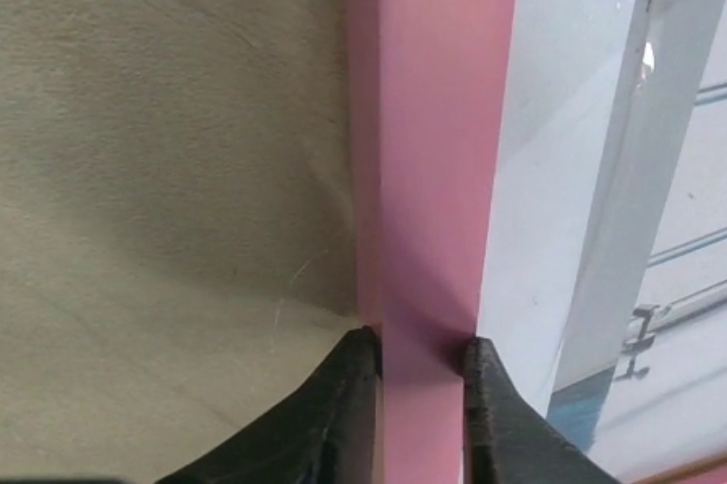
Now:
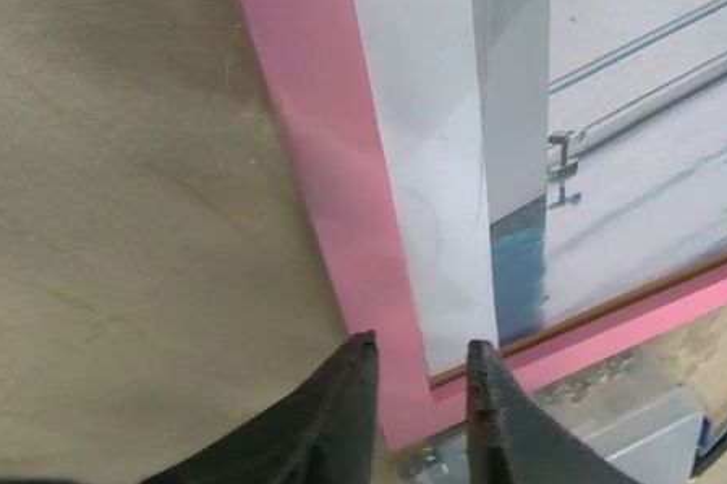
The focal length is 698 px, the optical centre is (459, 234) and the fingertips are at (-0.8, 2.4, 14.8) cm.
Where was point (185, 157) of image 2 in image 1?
[217, 383]
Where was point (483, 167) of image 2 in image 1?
[564, 333]
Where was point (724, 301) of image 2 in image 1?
out of view
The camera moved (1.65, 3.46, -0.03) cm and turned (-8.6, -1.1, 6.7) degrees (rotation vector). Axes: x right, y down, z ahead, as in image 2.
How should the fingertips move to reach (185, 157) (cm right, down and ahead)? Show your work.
Match in image 1: (217, 383)
Lens distortion: small
With the camera's turn undone = (217, 383) rotated by (8.6, 1.1, -6.7) degrees = (250, 301)
Shift in y = 301 - 157 = 144 px
Pixels from centre = 301 - 234 = 67 px
Depth = (focal length × move down - pixels from centre × move ahead) / shift = (698 × 3.46 - 67 × (-0.03)) / 144 = (2415.08 - (-2.01)) / 144 = 2417.09 / 144 = 16.8 cm
Right of the camera = (x - centre x) × depth / focal length = (185 - 459) × 16.8 / 698 = -6.6 cm
Down from the camera = (y - centre y) × depth / focal length = (157 - 234) × 16.8 / 698 = -1.9 cm
Offset = (right, down, depth) - fingertips = (-6.6, -1.9, 16.8) - (-0.8, 2.4, 14.8) = (-5.8, -4.3, 2.0) cm
If I closed now, would that point be between the fingertips? no
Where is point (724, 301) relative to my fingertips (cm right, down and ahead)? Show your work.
Match in image 1: out of view, so can't triangulate
Estimated depth ≈ 28.9 cm
Right of the camera = (x - centre x) × depth / focal length = (724 - 459) × 28.9 / 698 = 11.0 cm
Down from the camera = (y - centre y) × depth / focal length = (301 - 234) × 28.9 / 698 = 2.8 cm
Offset = (right, down, depth) - fingertips = (11.0, 2.8, 28.9) - (-0.8, 2.4, 14.8) = (11.8, 0.4, 14.1) cm
If I closed now, would that point be between the fingertips? no
